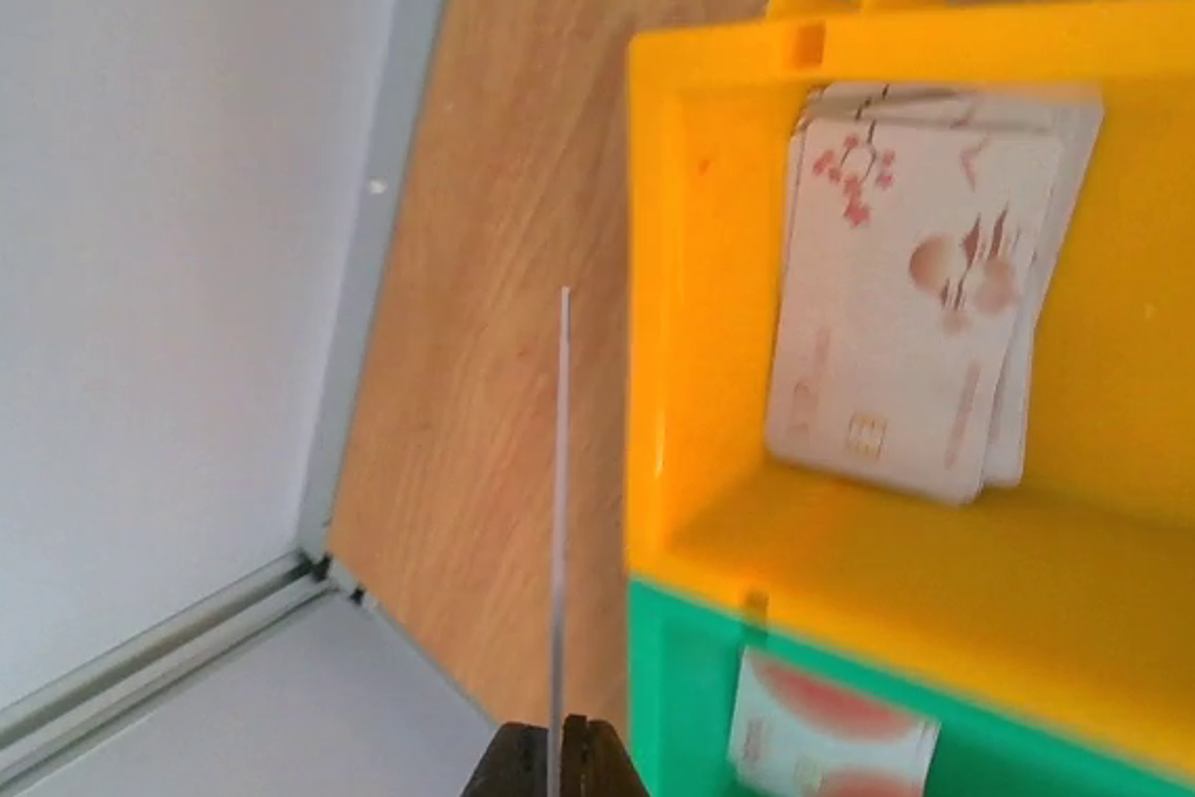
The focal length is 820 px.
**Should someone behind the camera, looking the same way, grab the yellow bin at x=1061, y=602 with their right or left hand if they want to reach across their body?**
Left

**The yellow bin at x=1061, y=602 would linger in the frame longest under a pan in which direction, left or right?**
Right

